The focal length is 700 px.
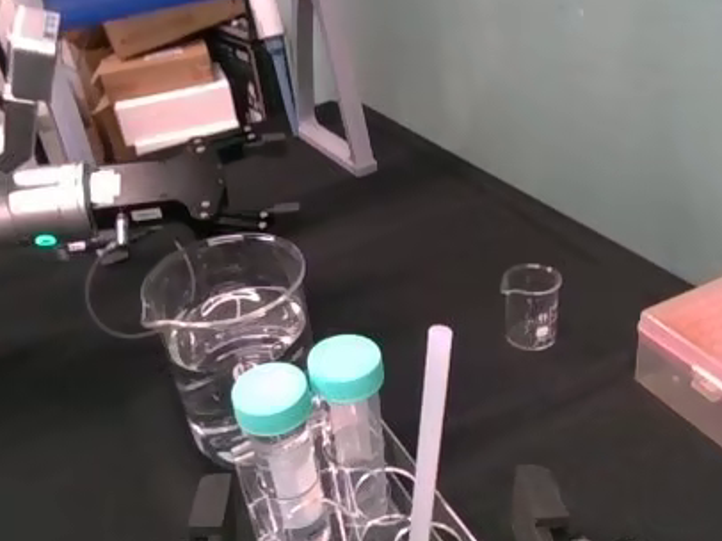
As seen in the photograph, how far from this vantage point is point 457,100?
1244 mm

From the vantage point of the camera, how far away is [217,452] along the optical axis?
0.428 meters

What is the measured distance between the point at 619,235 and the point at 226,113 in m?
1.161

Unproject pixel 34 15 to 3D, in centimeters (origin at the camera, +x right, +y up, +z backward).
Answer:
(-19.1, 15.0, -39.6)

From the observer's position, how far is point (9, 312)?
0.608m

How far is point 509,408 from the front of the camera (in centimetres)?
45.6

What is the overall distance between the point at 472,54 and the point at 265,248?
2.750 feet

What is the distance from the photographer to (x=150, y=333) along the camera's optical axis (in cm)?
55.7

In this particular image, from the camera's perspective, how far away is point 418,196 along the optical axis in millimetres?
709

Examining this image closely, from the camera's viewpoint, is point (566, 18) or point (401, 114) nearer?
point (566, 18)

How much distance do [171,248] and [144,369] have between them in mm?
183

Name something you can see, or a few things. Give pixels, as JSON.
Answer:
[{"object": "white rod", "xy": [429, 476]}]

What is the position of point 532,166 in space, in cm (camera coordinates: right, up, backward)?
(27.3, 16.7, -112.5)

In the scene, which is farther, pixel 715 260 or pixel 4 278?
pixel 715 260

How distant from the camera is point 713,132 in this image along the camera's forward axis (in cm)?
80.4

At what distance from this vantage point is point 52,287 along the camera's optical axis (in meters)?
0.638

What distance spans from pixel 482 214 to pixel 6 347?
43.5cm

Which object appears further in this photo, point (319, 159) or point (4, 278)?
point (319, 159)
